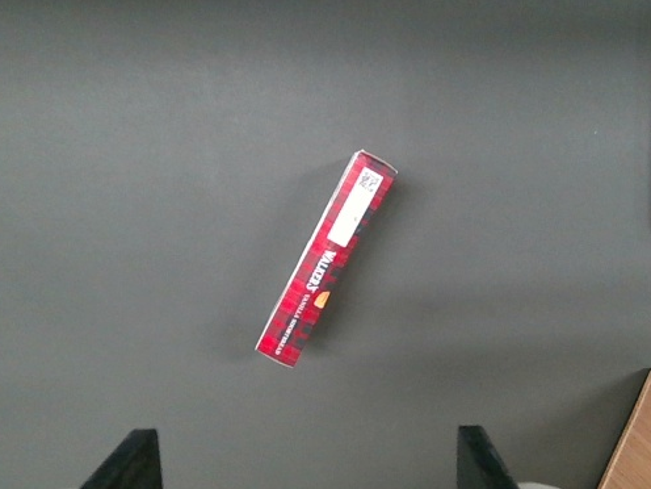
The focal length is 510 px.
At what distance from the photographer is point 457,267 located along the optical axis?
0.56m

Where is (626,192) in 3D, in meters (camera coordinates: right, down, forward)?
(0.331, -0.057, 0.548)

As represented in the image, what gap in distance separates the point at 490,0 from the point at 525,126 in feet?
0.44

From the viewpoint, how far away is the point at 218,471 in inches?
23.16

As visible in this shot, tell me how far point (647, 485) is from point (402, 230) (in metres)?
0.38

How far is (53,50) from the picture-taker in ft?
1.76

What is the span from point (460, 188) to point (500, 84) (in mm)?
115

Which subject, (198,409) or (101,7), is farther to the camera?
(198,409)

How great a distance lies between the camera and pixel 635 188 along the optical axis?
548mm

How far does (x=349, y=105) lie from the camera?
1.773ft

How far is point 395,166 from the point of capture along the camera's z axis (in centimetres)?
54.7

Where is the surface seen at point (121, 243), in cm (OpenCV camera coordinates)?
(-22.2, 0.0, 56.0)

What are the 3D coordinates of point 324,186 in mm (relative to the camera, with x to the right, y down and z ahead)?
(0, -62, 549)

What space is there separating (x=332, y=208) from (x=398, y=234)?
0.11 m

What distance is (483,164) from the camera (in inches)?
21.46

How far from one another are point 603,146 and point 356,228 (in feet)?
0.96

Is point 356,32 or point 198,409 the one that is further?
point 198,409

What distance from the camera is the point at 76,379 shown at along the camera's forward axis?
578 mm

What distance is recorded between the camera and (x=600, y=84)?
536mm

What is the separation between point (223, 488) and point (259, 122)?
0.42 meters
